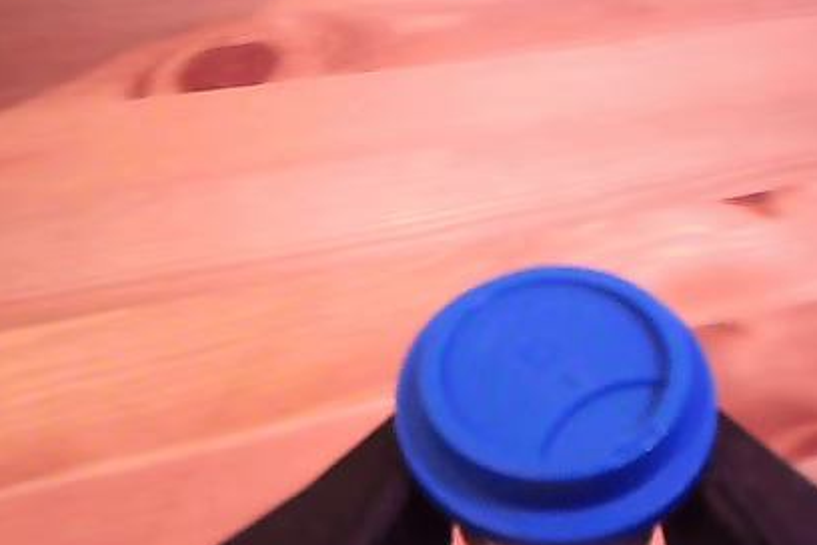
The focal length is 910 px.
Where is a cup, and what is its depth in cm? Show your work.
Location: (555, 421)
Endpoints: (412, 349), (670, 508)
Size in pixels = sqrt((670 - 412)^2 + (508 - 349)^2) = 303 px
Physical size ≈ 3.2 cm
Depth = focal length * physical size / size in pixels = 910 * 3.2 / 303 = 9.6 cm
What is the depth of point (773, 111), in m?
0.34
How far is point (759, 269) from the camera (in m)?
0.28
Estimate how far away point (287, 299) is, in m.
0.25
